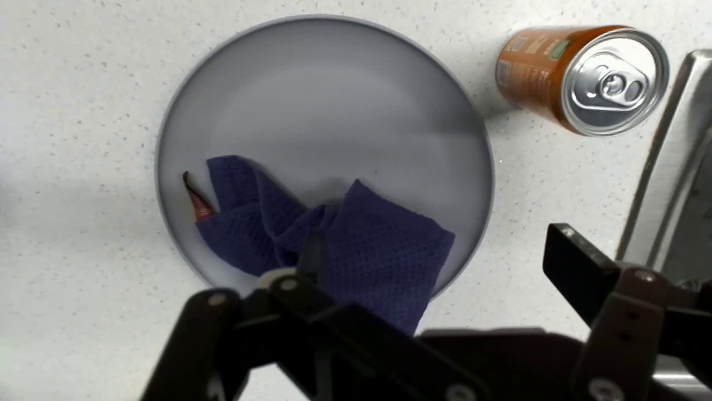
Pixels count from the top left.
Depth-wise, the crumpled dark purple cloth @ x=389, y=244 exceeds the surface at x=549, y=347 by 20.6 centimetres.
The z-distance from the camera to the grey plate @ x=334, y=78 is 29.9 centimetres.
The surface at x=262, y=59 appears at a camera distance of 29.0 centimetres.
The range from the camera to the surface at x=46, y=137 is 31.8 centimetres.
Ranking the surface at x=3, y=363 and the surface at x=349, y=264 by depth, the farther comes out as the surface at x=3, y=363.
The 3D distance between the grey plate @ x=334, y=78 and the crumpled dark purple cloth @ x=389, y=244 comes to 12.9 centimetres.
